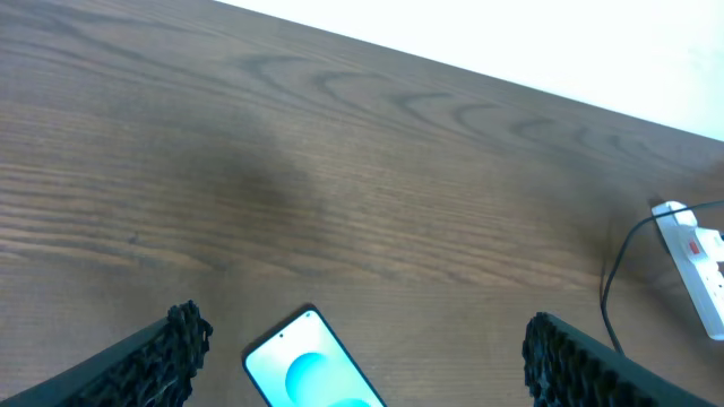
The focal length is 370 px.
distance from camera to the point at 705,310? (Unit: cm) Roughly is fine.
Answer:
51 centimeters
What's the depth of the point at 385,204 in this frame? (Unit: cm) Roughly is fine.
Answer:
42 centimeters
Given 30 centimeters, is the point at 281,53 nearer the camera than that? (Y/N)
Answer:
N
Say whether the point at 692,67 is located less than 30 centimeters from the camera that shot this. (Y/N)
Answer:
N
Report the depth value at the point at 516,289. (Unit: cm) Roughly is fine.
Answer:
43 centimeters
